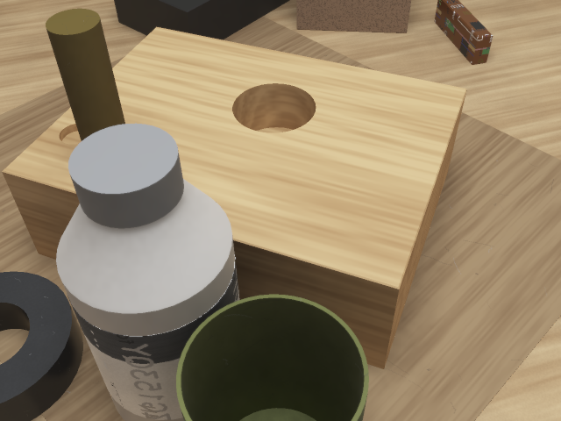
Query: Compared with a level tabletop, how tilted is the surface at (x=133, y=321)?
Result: Approximately 90°.
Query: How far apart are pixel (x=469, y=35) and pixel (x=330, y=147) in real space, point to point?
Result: Approximately 19 centimeters.
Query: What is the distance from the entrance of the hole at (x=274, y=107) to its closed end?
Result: Approximately 3 centimeters.
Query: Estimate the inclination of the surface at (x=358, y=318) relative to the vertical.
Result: Approximately 0°.
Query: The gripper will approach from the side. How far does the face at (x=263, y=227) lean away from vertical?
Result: Approximately 90°.
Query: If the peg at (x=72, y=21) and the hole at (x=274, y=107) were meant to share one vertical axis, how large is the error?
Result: Approximately 8 centimeters.
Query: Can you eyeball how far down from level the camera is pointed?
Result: Approximately 45°.
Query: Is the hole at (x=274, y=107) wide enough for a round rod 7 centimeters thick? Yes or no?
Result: No.
